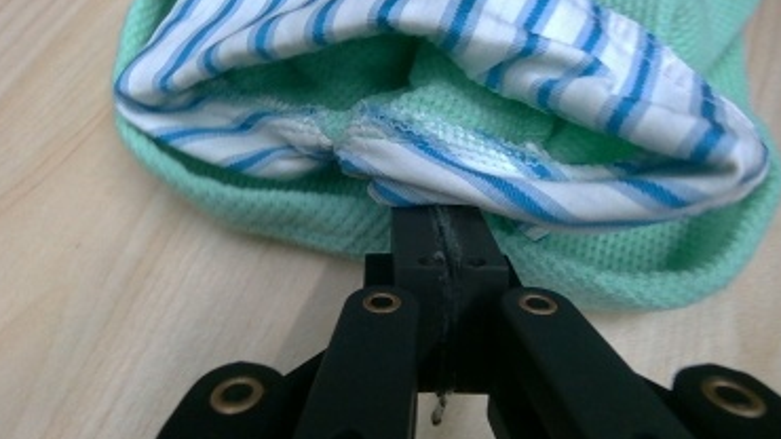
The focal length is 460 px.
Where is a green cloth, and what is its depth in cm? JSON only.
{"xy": [655, 266], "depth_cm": 11.4}
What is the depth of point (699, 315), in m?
0.12
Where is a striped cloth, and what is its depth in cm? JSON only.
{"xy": [547, 47], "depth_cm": 9.1}
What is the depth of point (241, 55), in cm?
8.9
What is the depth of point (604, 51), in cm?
8.4
